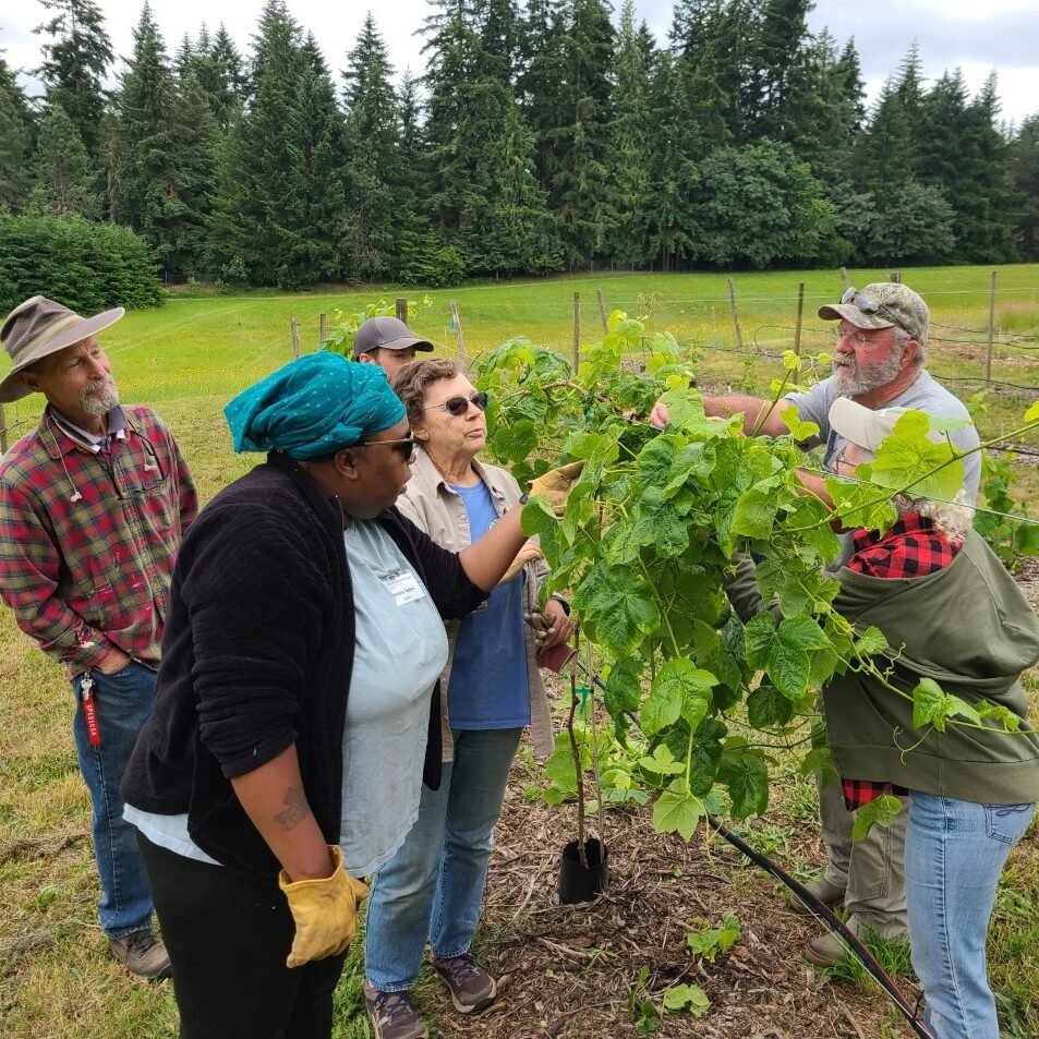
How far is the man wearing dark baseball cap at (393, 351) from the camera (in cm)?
381.1
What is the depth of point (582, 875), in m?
2.953
